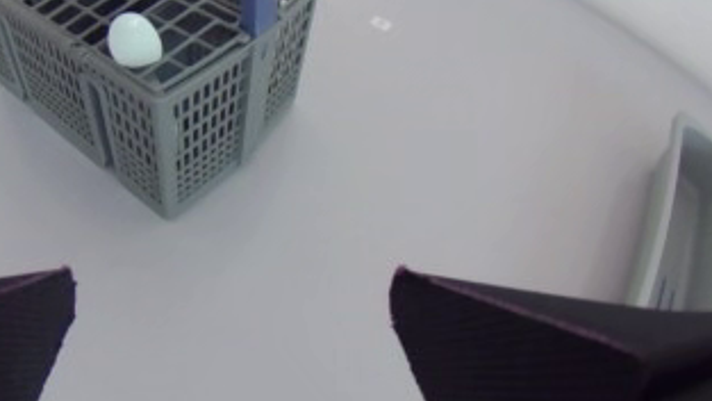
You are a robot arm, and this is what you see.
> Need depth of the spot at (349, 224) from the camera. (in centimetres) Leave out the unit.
35
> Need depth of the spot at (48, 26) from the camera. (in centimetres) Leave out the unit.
22
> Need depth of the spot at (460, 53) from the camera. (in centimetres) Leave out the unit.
48
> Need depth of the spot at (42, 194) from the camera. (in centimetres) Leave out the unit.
30
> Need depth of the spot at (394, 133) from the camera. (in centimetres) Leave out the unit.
40
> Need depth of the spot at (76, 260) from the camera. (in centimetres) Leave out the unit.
28
